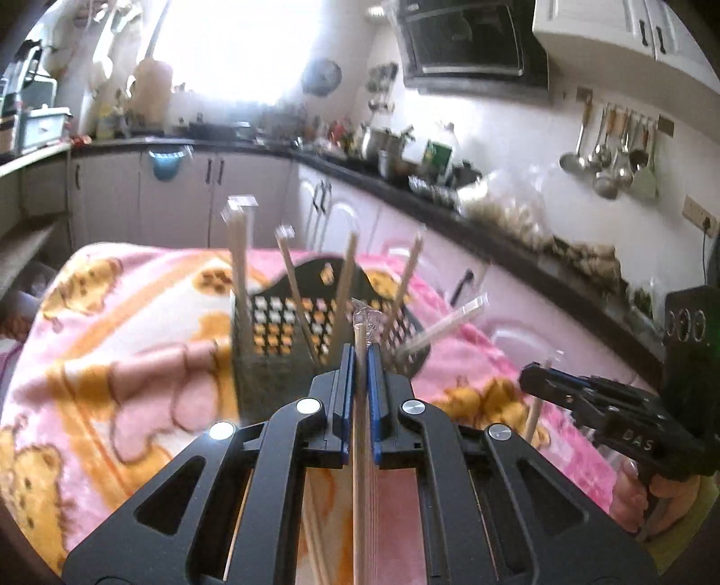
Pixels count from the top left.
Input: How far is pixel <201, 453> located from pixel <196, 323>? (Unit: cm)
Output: 34.0
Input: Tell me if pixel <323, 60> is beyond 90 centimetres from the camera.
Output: Yes
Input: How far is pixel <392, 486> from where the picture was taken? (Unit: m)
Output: 0.219
